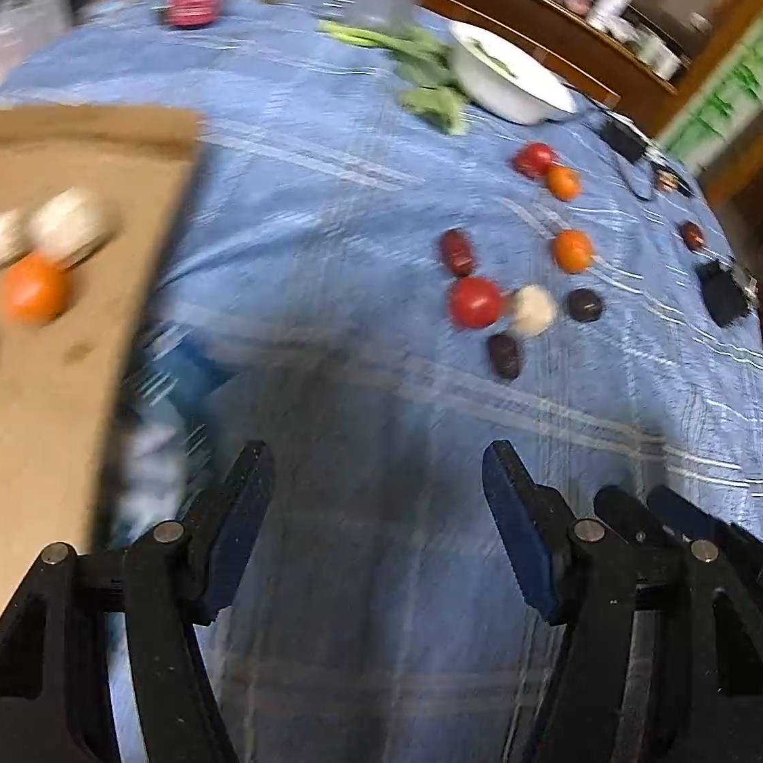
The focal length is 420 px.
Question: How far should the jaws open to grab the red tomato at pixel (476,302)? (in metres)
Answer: About 0.031 metres

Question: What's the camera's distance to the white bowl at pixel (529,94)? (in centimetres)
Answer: About 31.9 centimetres

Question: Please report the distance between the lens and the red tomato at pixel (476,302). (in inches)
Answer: About 8.6 inches

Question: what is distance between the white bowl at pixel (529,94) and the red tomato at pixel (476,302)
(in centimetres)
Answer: About 24.5 centimetres

